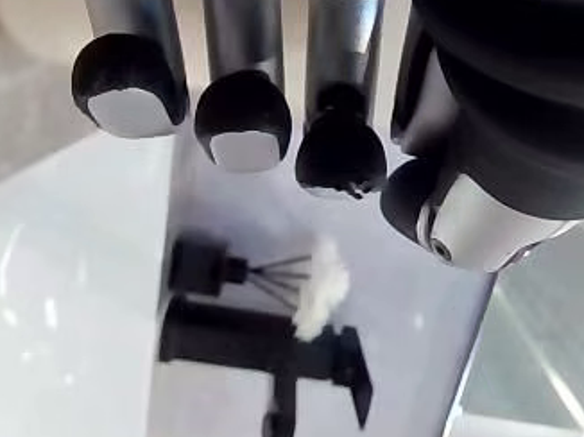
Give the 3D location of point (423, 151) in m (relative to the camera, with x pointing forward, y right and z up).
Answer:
(0.100, 0.025, 0.013)

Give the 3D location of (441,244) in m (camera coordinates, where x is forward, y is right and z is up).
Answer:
(0.099, 0.028, -0.005)

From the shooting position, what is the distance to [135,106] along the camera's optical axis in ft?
0.333

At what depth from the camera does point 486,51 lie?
0.056m

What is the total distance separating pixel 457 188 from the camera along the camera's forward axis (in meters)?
0.085

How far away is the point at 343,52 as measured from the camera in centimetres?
11.6

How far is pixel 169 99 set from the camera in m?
0.104

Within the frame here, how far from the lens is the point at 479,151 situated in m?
0.074

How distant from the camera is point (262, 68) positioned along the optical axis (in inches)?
4.65

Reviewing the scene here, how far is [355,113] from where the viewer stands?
0.122 metres

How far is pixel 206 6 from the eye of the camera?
0.109 metres

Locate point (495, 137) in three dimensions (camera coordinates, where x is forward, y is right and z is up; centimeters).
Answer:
(6.5, 2.5, 1.0)
